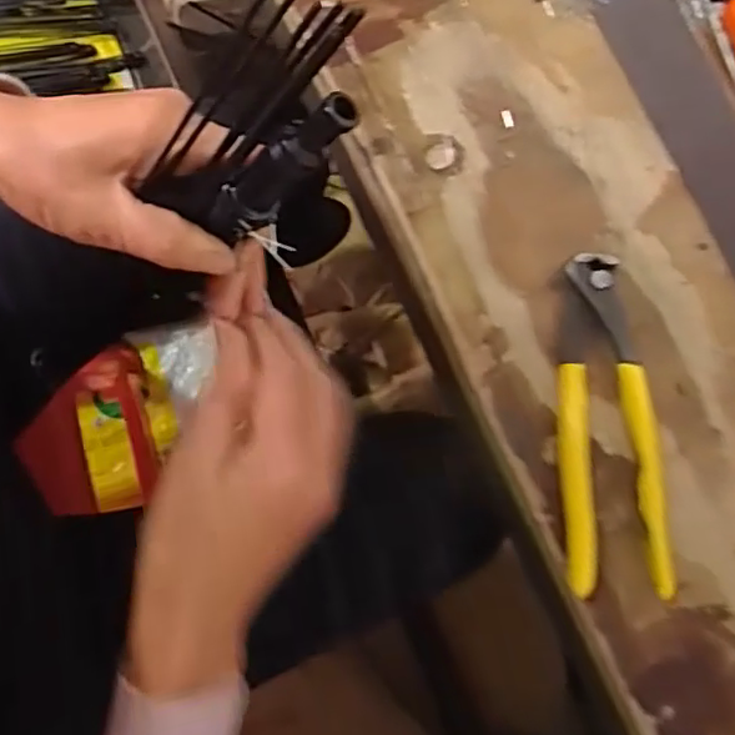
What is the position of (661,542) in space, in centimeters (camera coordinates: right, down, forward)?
(13.9, 7.9, 39.1)

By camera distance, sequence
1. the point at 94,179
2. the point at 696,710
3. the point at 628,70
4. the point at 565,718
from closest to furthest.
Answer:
the point at 94,179 < the point at 696,710 < the point at 628,70 < the point at 565,718

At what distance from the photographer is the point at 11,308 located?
0.438 meters

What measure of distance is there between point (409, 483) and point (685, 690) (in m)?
0.155

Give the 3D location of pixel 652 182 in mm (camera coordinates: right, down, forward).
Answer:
(159, -108, 425)

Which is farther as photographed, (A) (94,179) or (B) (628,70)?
(B) (628,70)

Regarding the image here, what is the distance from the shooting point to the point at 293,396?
12.48 inches

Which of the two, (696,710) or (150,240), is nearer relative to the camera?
(150,240)

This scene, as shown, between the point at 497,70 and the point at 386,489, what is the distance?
249 millimetres

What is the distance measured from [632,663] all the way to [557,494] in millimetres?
81

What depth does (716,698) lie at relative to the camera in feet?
1.296

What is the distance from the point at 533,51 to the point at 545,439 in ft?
0.732

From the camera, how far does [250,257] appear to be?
0.943 feet

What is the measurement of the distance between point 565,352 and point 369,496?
132mm

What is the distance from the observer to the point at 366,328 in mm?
1067

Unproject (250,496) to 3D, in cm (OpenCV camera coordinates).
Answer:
(-5.0, 5.0, 30.7)

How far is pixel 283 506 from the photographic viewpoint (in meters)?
0.314

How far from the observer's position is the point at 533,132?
1.366 ft

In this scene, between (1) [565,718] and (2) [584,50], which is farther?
(1) [565,718]

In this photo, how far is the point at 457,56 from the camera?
1.352ft

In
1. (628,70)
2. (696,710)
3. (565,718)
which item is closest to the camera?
(696,710)

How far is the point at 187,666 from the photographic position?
0.307 m

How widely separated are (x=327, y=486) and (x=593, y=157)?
245 mm
